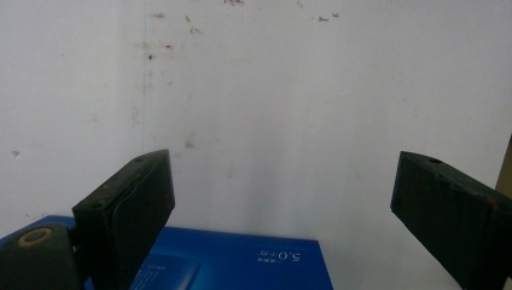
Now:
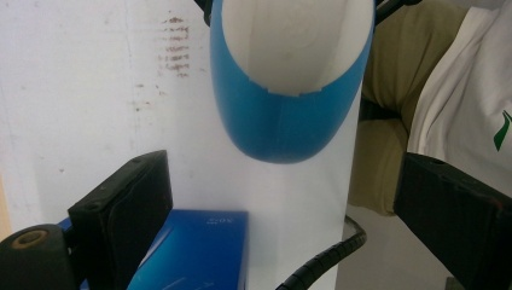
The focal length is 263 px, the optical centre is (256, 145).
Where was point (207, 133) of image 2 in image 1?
[264, 105]
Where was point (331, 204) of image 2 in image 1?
hidden
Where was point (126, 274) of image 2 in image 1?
on the gripper
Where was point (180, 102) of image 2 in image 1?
[224, 48]
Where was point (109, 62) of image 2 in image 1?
out of view
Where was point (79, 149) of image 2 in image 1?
[47, 119]
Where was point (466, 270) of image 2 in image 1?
on the gripper
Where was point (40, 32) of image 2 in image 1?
out of view
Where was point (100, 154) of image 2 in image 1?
[82, 129]
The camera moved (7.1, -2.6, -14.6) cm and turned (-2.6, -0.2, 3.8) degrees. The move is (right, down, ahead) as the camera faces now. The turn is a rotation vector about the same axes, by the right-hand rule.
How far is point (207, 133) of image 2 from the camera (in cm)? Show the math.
Same point in image 1: (264, 105)
Lens distortion: small
Corrected for the turn = (264, 105) rotated by (2.6, 0.2, -3.8) degrees = (262, 92)
Shift in x = 262 − 207 = 55 px
Pixels from centre = 262 − 256 = 6 px
Depth = (focal length × move right − pixels from centre × move ahead) ÷ shift = (263 × 7.1 − 6 × (-14.6)) ÷ 55 = (1867.3 − (-87.6)) ÷ 55 = 1954.9 ÷ 55 = 35.5 cm
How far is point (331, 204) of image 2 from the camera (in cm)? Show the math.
Same point in image 1: hidden, so can't triangulate
Depth ≈ 37.4 cm
